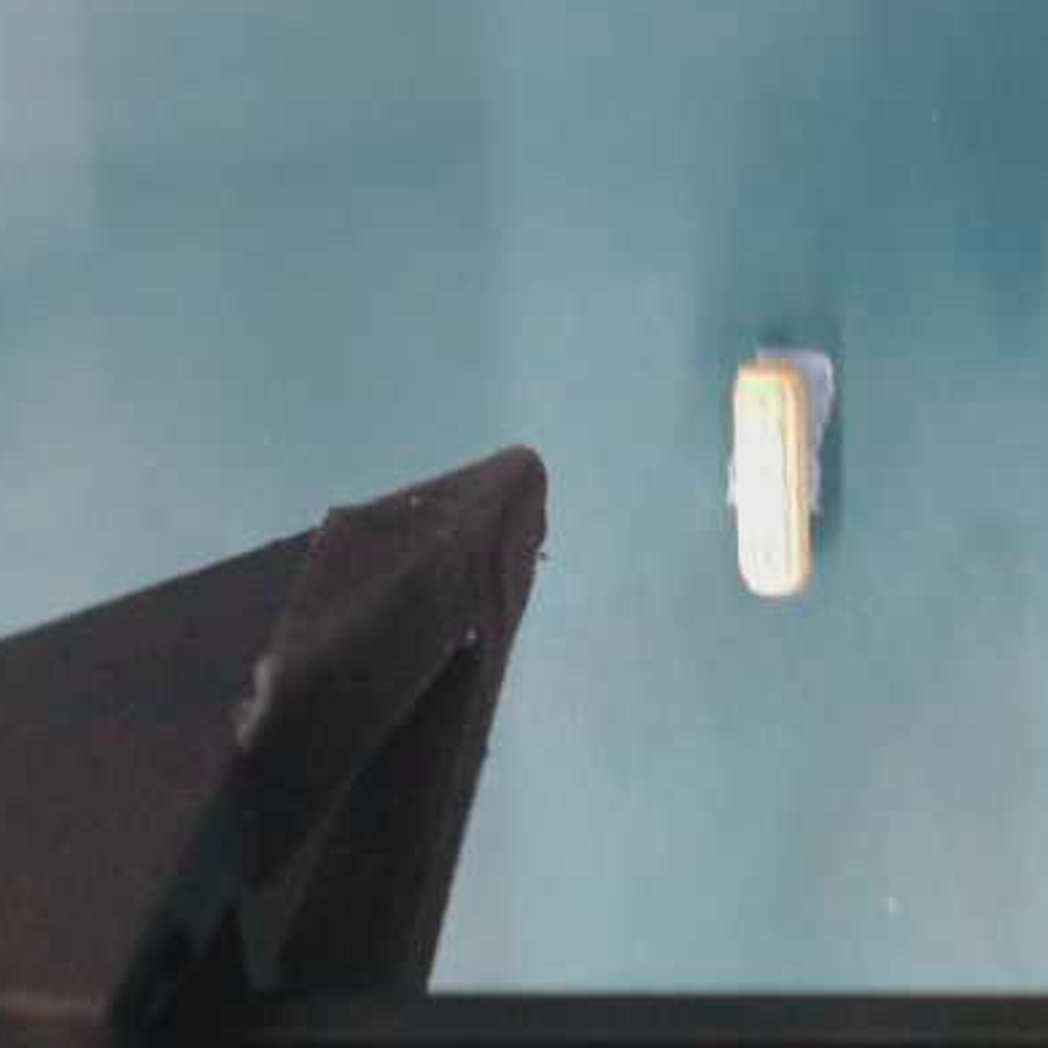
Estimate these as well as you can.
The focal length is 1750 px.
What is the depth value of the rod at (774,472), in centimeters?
18.4 cm.

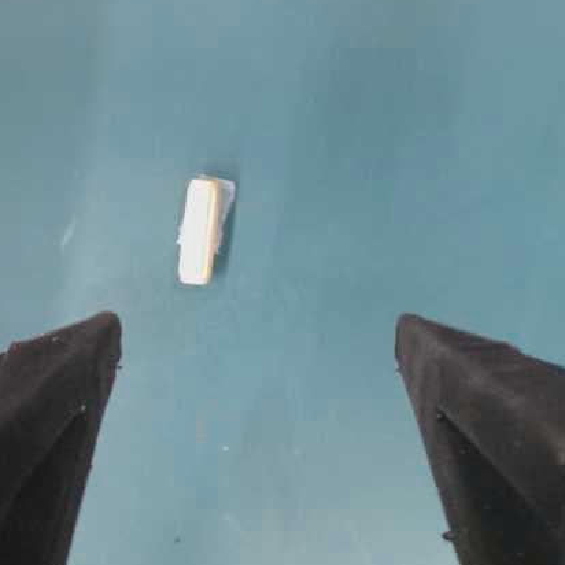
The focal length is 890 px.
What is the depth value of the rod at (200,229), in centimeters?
20.4 cm.

